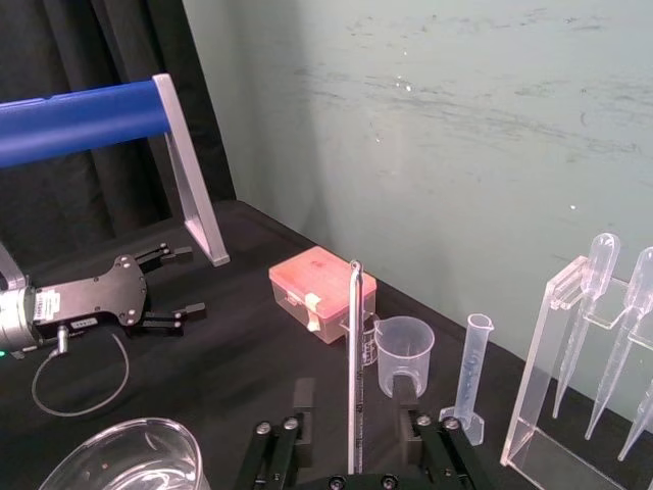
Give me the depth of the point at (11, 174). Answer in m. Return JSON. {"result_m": 0.994}
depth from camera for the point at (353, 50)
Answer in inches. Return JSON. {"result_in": 31.3}
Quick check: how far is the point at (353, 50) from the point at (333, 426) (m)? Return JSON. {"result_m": 0.703}
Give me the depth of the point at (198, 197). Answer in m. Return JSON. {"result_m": 0.599}
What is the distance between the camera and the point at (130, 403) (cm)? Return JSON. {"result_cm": 42.4}
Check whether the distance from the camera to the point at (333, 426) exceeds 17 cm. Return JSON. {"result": true}
